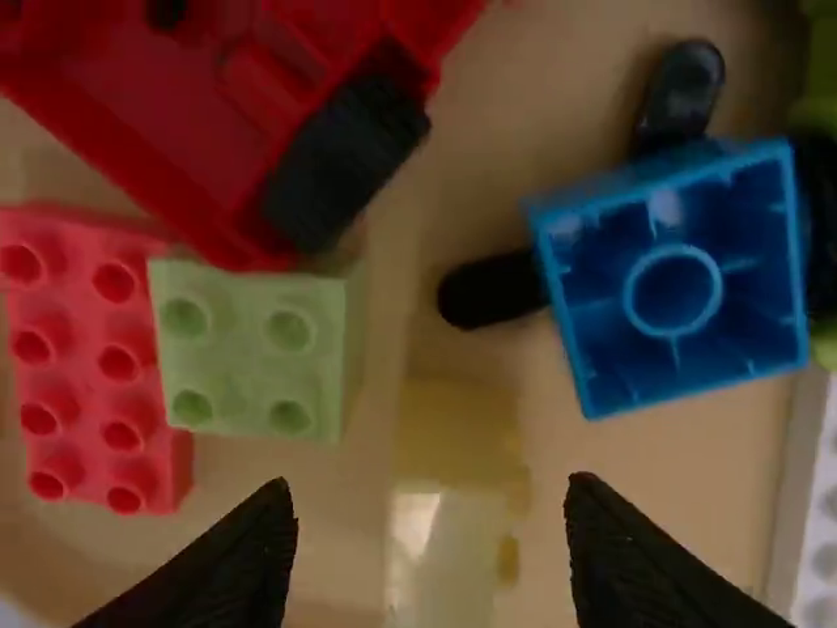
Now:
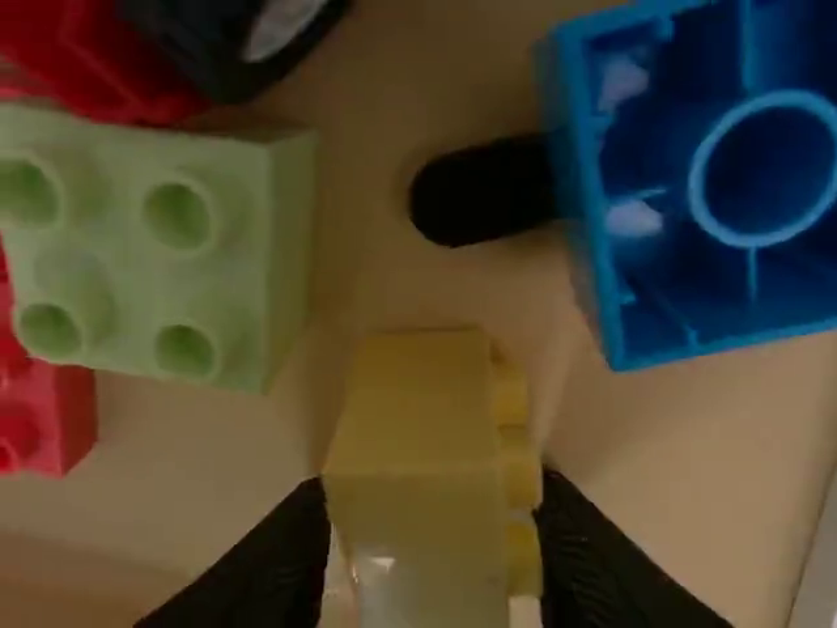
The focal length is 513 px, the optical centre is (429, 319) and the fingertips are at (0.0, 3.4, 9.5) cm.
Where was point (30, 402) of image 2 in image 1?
[154, 458]
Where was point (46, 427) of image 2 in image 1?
[162, 476]
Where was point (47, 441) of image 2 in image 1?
[163, 486]
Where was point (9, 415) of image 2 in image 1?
[140, 468]
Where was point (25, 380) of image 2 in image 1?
[150, 443]
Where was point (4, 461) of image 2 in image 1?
[132, 503]
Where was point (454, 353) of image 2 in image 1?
[473, 404]
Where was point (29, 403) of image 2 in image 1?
[153, 459]
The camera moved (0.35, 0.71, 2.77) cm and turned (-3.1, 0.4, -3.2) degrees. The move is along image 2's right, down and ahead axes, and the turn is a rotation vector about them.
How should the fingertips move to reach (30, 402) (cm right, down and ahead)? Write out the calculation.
Same point in image 1: (154, 458)
Lens distortion: small
Without the rotation = (154, 458) rotated by (3.1, -0.4, 3.2) degrees = (146, 414)
Shift in x = 146 - 30 = 116 px
Pixels from centre = 146 - 429 = -283 px
Depth = (focal length · move right - pixels from centre · move ahead) / shift = (513 · 0.35 - (-283) · 2.77) / 116 = (179.55 - (-783.91)) / 116 = 963.46 / 116 = 8.3 cm
Right of the camera = (x - centre x) · depth / focal length = (30 - 429) · 8.3 / 513 = -6.5 cm
Down from the camera = (y - centre y) · depth / focal length = (402 - 319) · 8.3 / 513 = 1.3 cm
Offset = (right, down, depth) - fingertips = (-6.5, 1.3, 8.3) - (0.0, 3.4, 9.5) = (-6.5, -2.1, -1.2) cm
Between the fingers? no
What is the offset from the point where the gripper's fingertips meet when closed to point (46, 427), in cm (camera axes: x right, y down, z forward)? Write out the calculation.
Same point in image 1: (162, 476)
Lens distortion: small
Without the rotation = (162, 476) rotated by (3.1, -0.4, 3.2) degrees = (154, 432)
Shift in x = 154 - 46 = 108 px
Pixels from centre = 154 - 429 = -275 px
Depth = (focal length · move right - pixels from centre · move ahead) / shift = (513 · 0.35 - (-275) · 2.77) / 108 = (179.55 - (-761.75)) / 108 = 941.3 / 108 = 8.7 cm
Right of the camera = (x - centre x) · depth / focal length = (46 - 429) · 8.7 / 513 = -6.5 cm
Down from the camera = (y - centre y) · depth / focal length = (427 - 319) · 8.7 / 513 = 1.8 cm
Offset = (right, down, depth) - fingertips = (-6.5, 1.8, 8.7) - (0.0, 3.4, 9.5) = (-6.5, -1.6, -0.8) cm
Between the fingers? no
